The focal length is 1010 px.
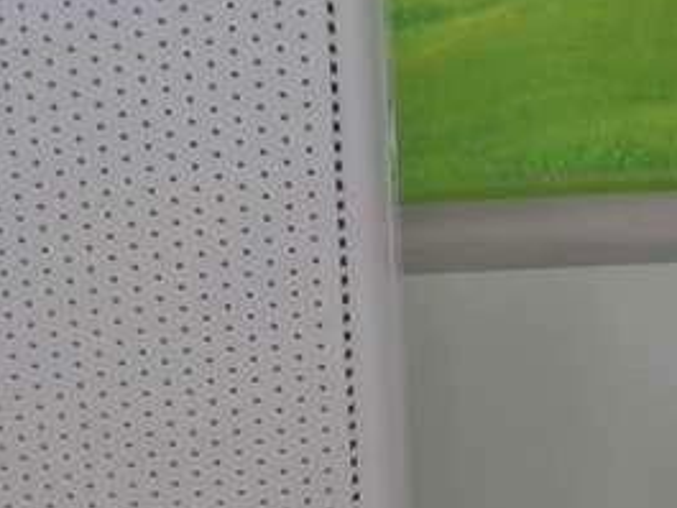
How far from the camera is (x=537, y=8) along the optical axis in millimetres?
1196

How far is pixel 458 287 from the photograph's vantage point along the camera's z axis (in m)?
1.23

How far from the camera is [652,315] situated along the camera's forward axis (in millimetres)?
1205

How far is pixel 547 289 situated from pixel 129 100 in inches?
24.92

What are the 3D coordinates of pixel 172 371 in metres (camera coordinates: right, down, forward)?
(-0.125, 0.090, 0.769)

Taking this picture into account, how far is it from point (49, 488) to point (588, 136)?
2.425 feet

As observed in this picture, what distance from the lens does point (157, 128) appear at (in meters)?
0.76

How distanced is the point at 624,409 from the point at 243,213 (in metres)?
0.67

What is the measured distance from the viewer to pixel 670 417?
121.1 centimetres

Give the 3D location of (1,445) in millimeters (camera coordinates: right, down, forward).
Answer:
(-263, 151, 792)

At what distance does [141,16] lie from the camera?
0.75m

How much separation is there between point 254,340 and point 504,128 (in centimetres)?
56.3

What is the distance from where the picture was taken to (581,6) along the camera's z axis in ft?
3.90

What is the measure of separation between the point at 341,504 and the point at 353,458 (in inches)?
1.47

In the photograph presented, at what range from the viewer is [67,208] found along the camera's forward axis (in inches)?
30.32

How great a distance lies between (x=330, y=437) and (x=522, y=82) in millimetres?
603

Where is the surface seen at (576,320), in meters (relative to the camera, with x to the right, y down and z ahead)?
(0.291, 0.082, 1.217)

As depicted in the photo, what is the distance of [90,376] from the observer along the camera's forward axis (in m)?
0.78
